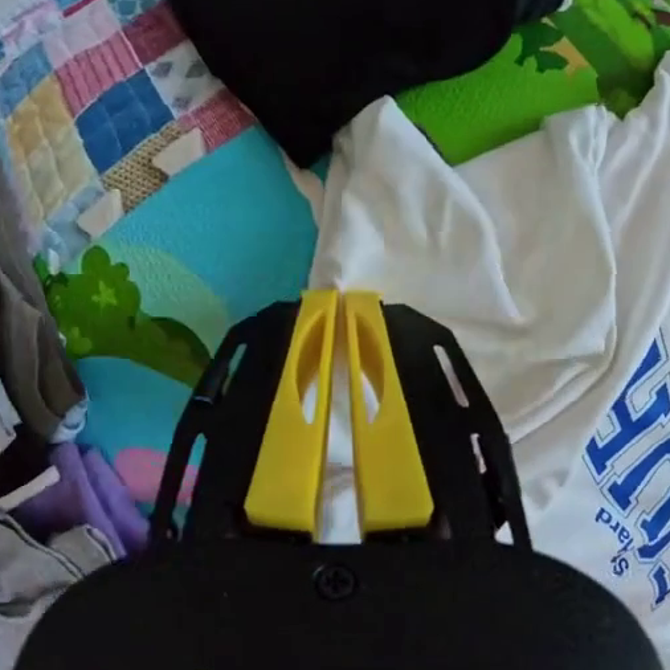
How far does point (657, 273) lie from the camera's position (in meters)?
0.203

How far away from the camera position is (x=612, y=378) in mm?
211

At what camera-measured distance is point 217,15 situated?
7.97 inches

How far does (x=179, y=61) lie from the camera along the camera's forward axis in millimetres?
238

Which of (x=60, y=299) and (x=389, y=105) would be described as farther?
(x=60, y=299)

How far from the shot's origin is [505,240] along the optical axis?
0.658 feet

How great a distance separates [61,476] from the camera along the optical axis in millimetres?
211

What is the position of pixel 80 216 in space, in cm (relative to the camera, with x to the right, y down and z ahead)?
(-20.2, -8.7, 24.4)

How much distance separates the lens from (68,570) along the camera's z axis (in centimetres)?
19.3

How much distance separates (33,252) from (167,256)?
0.439 feet

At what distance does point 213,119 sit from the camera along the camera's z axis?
0.780 ft

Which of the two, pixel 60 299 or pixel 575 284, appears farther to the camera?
pixel 60 299

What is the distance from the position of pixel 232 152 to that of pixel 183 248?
7.6 centimetres

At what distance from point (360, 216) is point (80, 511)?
10.53 inches

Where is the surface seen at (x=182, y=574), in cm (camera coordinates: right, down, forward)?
(-2.4, 3.9, 5.1)

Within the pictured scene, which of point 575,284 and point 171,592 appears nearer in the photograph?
point 171,592

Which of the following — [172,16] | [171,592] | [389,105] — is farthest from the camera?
[172,16]

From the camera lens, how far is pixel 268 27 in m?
0.193

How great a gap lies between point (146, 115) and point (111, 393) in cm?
21.6

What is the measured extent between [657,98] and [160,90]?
0.407 metres

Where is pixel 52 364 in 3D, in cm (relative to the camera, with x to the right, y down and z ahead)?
(-19.3, 2.6, 21.5)

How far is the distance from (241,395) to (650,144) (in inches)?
12.66

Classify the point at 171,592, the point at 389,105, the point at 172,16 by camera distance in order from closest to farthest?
the point at 171,592 < the point at 389,105 < the point at 172,16
